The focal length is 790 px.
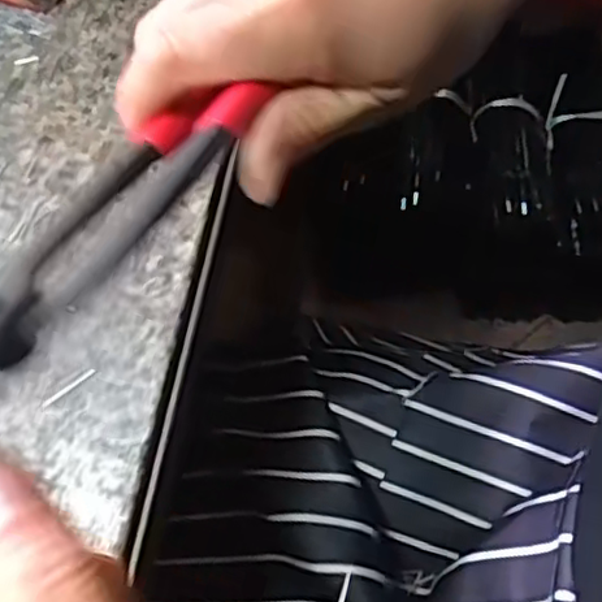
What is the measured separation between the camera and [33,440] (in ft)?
1.049

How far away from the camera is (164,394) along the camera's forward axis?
1.072 feet

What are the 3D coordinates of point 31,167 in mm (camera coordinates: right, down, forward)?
(-121, -61, 360)

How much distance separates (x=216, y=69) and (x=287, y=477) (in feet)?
0.993

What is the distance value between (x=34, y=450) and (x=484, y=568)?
222mm

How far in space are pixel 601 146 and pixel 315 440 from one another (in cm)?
77.1

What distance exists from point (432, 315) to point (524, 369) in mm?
700

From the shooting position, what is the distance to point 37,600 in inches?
5.45

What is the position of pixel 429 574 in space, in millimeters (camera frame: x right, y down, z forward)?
(74, 152, 464)

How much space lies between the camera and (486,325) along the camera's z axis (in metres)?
1.158

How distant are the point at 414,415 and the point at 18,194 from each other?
0.812 ft

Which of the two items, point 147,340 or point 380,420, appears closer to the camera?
point 147,340

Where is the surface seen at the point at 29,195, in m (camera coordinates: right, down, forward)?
(-0.120, -0.048, 0.355)

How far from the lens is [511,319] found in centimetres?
115.3

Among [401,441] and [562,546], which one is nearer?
[562,546]

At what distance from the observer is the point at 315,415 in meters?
0.470

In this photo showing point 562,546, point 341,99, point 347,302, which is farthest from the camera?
point 347,302

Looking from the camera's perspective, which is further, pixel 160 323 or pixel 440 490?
pixel 440 490

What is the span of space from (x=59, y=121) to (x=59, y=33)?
53mm

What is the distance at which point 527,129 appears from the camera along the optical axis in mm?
1013

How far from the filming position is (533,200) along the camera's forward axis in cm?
96.3

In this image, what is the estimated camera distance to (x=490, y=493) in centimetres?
44.9

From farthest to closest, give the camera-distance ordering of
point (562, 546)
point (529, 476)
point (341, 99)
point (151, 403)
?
point (529, 476) > point (562, 546) > point (151, 403) > point (341, 99)
